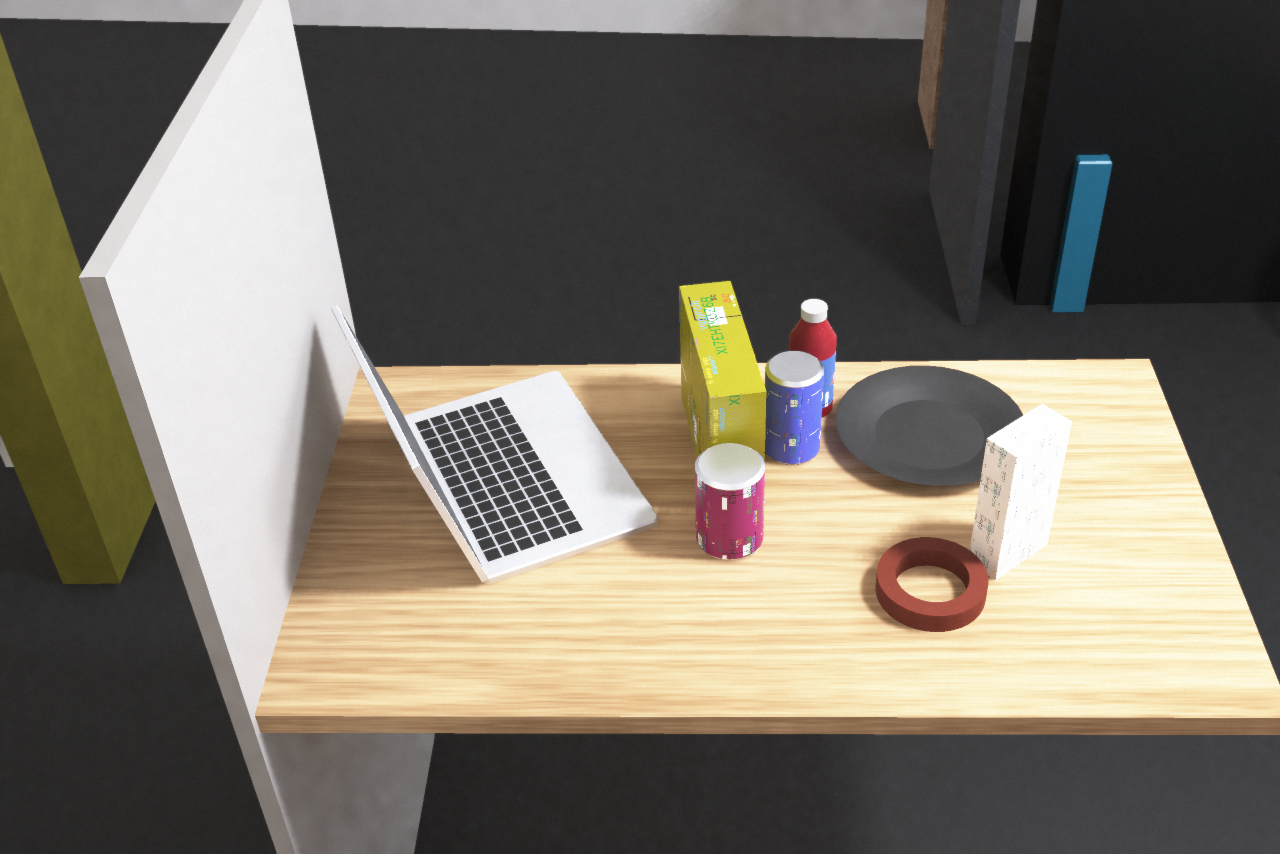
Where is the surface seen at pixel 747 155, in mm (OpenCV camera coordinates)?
(281, -711, 3749)

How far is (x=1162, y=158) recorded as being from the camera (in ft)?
9.641

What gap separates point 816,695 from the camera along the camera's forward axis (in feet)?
4.601

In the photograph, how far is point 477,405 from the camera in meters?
1.753

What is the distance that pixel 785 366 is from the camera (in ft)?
5.285

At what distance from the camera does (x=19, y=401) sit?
7.689ft

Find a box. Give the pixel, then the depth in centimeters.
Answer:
(719, 370), 153.7 centimeters

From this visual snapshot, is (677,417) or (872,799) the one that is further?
(872,799)

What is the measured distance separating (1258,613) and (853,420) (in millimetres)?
1156

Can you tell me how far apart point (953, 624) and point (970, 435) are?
0.310 meters

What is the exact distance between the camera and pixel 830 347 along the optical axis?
1.668 meters

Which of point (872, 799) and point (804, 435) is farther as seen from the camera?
point (872, 799)

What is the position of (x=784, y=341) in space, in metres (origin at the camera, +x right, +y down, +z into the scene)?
(0.314, -0.186, 3.114)

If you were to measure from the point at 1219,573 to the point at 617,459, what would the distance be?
2.186 feet

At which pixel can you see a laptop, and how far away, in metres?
(515, 471), 1.656 metres

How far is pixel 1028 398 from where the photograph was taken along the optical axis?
1744mm

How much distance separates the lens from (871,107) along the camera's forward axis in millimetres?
3928

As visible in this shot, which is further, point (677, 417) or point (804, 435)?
point (677, 417)

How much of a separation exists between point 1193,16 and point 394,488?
75.91 inches
